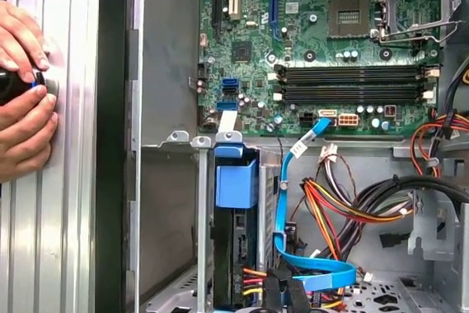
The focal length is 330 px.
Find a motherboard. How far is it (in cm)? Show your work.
Position in the image: (305, 42)
Edge pixels: (199, 50), (439, 50)
Size in the image = 439 − 199 = 240 px
Real size ≈ 24.2 cm
Depth = focal length × real size ÷ size in the image = 330 × 24.2 ÷ 240 = 33.3 cm
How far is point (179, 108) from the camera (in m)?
0.319
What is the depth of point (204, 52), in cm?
35.3
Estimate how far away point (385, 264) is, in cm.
33.7
